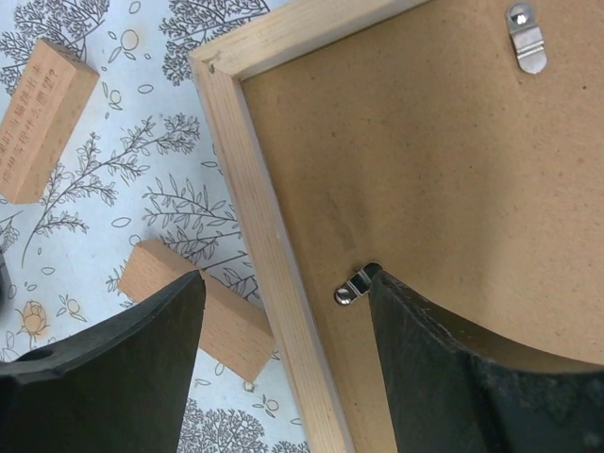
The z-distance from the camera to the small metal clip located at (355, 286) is 16.1 centimeters.
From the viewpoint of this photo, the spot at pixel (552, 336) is 14.9 centimeters away.
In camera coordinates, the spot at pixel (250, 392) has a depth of 18.5 centimeters.
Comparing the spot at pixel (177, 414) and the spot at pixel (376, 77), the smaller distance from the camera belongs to the spot at pixel (177, 414).
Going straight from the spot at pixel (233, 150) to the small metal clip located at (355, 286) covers 7.0 centimeters.
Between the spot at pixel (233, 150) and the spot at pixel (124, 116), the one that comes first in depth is the spot at pixel (233, 150).
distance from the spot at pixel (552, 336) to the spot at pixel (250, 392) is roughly 12.5 centimeters
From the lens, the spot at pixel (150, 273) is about 17.4 centimeters away.
